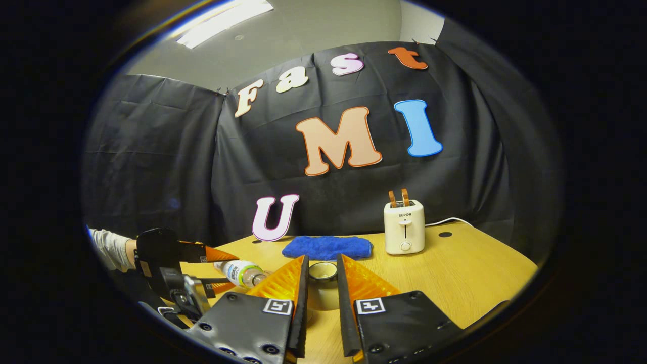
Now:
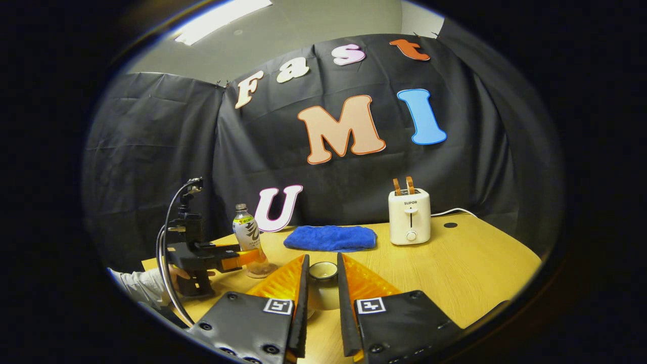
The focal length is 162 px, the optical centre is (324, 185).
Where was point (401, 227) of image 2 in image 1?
[396, 237]
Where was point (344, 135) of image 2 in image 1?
[342, 147]
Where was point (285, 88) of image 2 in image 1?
[284, 98]
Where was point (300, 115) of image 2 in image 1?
[298, 126]
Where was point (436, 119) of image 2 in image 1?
[432, 130]
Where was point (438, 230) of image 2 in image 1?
[433, 239]
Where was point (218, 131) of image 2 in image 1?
[217, 140]
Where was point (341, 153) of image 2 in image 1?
[339, 166]
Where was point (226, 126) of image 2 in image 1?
[225, 135]
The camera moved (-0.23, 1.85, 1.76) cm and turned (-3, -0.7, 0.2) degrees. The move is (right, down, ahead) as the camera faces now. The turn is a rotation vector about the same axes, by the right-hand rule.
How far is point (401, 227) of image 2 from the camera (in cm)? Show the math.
In image 1: (396, 237)
Lens distortion: too large to triangulate
Depth by eye ≈ 42.5 cm
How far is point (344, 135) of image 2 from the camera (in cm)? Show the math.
In image 1: (342, 147)
Lens distortion: too large to triangulate
Depth by eye ≈ 71.2 cm
